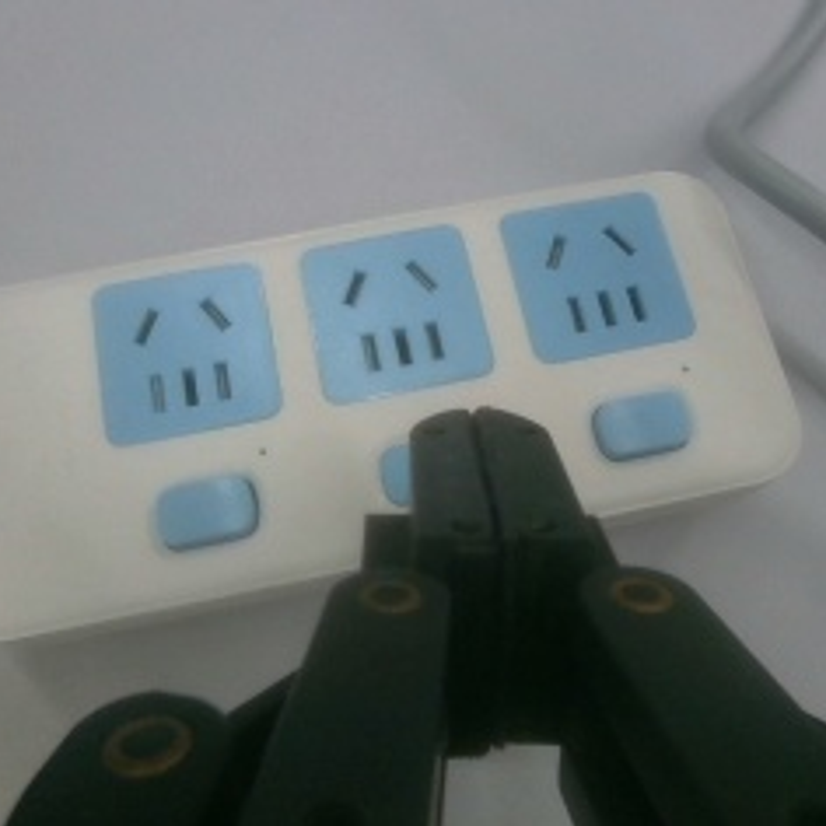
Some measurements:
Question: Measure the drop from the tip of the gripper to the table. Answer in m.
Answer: 0.064 m

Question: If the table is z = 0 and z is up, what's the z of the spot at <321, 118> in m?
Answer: 0.000 m

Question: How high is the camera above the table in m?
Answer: 0.175 m

